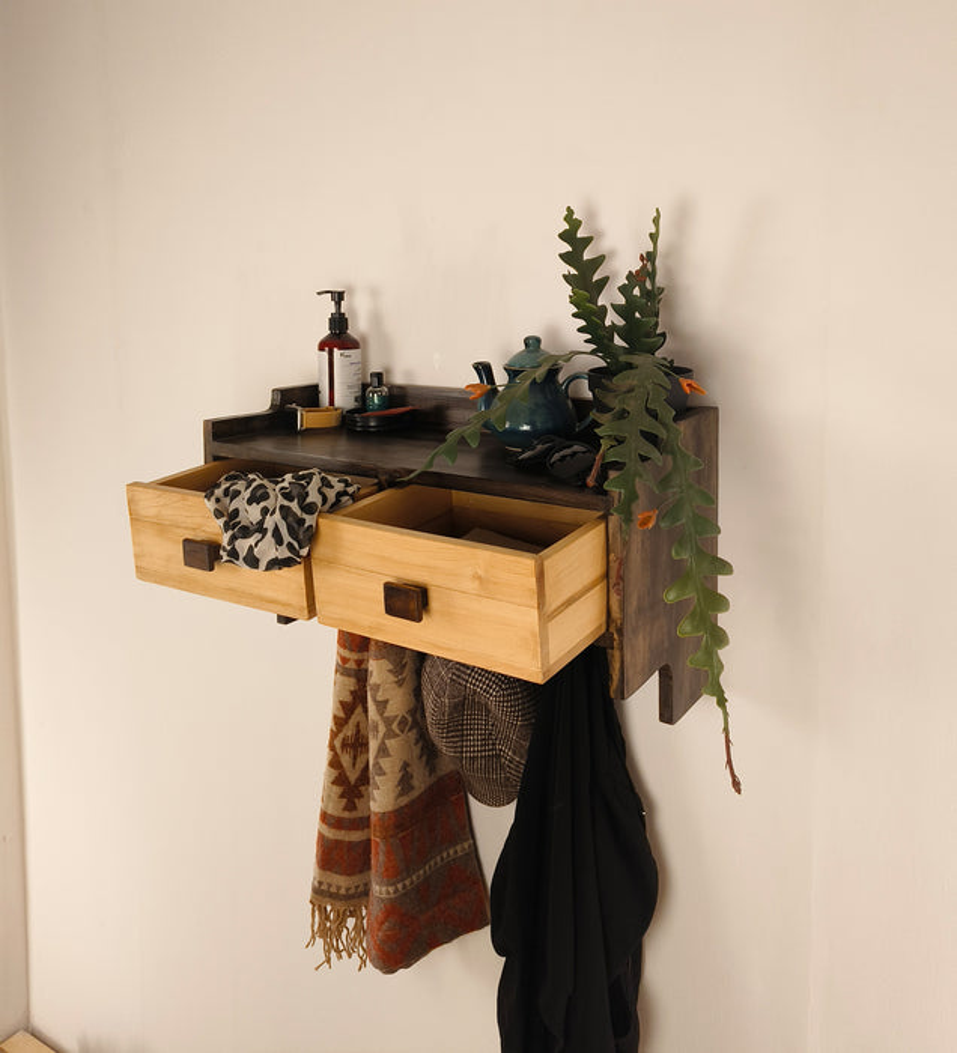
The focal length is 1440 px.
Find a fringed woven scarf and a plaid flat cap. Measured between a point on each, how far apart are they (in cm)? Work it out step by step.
Fringed woven scarf: pixel (390, 822), depth ≈ 231.2 cm
Plaid flat cap: pixel (480, 724), depth ≈ 222.4 cm
Difference across the image ≈ 22.2 cm
Depth difference = 231.2 - 222.4 = 8.8 cm
Straight-line distance = √(difference across the image² + depth difference²) = √(22.2² + 8.8²) = 23.9 cm
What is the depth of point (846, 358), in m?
1.985
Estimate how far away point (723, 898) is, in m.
2.227
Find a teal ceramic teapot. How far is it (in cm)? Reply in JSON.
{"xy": [539, 402], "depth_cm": 202.6}
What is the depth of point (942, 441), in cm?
194.8
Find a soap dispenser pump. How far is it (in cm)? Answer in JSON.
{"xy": [339, 358], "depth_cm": 234.4}
